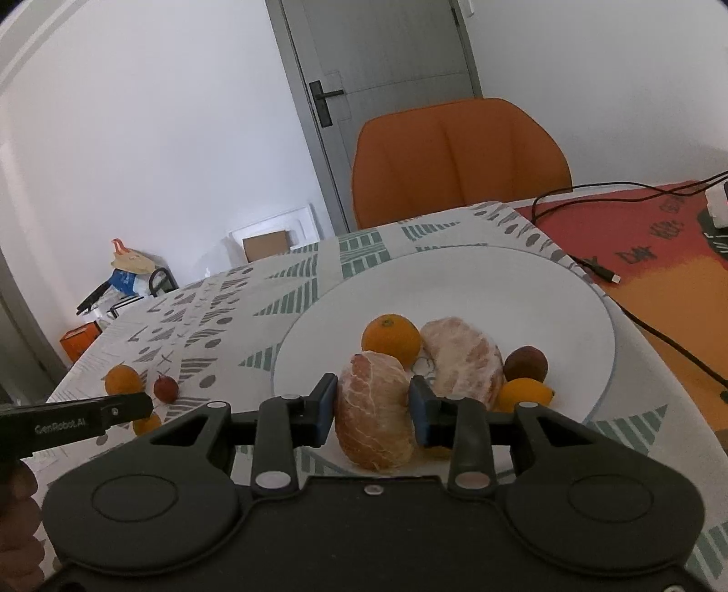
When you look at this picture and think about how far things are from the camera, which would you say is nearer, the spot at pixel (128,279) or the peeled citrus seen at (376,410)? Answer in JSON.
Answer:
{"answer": "peeled citrus seen at (376,410)"}
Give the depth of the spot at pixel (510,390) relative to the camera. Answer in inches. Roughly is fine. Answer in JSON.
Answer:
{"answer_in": 6}
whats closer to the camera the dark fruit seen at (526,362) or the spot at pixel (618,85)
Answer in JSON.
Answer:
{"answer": "dark fruit seen at (526,362)"}
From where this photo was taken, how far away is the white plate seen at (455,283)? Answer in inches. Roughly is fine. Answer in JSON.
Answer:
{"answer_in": 10}
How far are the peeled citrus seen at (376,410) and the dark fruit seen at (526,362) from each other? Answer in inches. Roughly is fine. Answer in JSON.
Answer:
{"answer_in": 4}
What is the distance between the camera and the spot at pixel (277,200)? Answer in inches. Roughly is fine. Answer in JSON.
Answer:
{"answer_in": 63}
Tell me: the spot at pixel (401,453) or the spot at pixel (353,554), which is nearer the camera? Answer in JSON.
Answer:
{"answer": "spot at pixel (353,554)"}
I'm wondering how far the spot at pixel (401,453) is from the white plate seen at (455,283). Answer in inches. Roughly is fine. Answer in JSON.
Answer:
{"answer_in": 7}
